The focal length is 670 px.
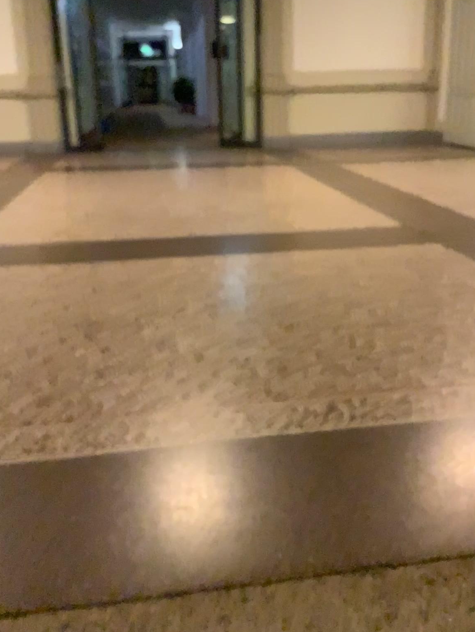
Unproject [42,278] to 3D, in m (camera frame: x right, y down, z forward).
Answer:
(-0.94, -0.18, 3.28)

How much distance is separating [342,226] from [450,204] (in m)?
0.99

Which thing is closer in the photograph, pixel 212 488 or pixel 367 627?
pixel 367 627

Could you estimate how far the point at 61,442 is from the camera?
5.94 feet

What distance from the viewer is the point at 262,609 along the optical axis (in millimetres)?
1221

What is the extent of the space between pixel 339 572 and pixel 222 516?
0.29 m

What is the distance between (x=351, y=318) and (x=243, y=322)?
0.42m

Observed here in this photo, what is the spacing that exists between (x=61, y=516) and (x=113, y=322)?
125 centimetres

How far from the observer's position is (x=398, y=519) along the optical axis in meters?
1.44

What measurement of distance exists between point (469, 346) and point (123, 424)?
1218mm

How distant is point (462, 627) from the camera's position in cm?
116

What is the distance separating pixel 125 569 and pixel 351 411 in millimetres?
831

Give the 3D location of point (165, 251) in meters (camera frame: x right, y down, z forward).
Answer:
(-0.39, -0.36, 3.70)

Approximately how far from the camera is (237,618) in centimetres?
120

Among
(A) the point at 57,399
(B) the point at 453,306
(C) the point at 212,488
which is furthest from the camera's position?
(B) the point at 453,306

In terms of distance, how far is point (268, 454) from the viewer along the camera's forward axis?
1706mm

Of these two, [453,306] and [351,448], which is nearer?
[351,448]

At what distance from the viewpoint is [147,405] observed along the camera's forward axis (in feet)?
6.55

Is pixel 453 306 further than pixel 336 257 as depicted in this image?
No

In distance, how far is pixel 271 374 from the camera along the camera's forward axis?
217 centimetres

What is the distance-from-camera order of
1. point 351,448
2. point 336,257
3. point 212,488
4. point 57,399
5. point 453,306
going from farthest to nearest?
point 336,257 → point 453,306 → point 57,399 → point 351,448 → point 212,488

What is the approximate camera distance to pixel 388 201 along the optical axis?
15.9ft

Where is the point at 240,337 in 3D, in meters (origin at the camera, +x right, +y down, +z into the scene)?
(0.01, 0.08, 2.48)
